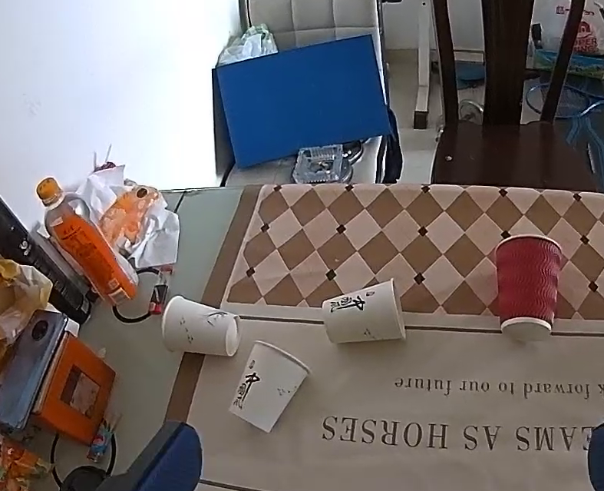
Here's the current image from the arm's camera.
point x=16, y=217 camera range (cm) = 62.0
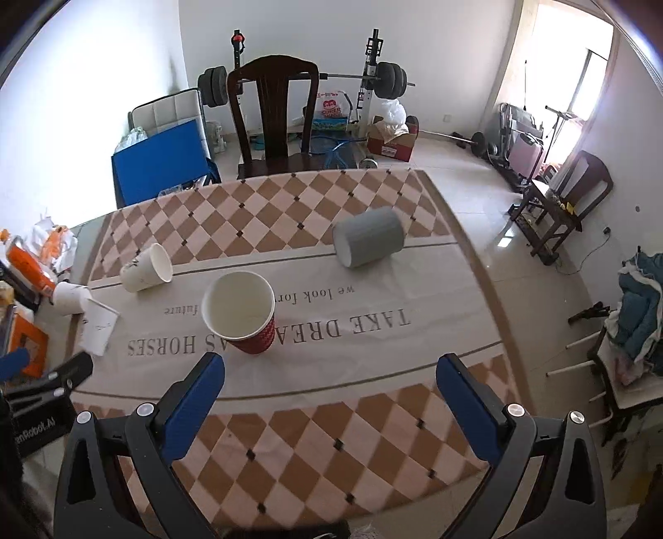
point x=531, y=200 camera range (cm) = 163.4
